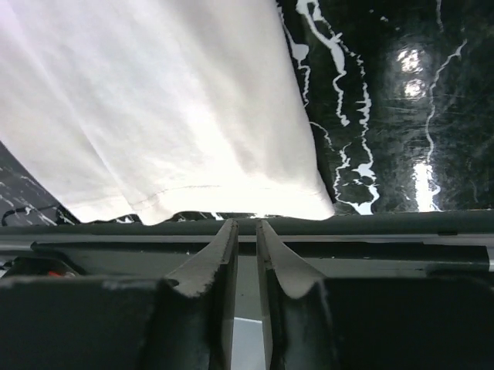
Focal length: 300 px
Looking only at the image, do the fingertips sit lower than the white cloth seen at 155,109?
Yes.
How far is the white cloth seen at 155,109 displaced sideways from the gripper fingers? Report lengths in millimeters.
Approximately 49 mm to the left.
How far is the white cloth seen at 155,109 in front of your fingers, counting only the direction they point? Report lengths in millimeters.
57 mm from the fingertips.
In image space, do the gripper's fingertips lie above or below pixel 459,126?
In the image, the gripper's fingertips are below pixel 459,126.
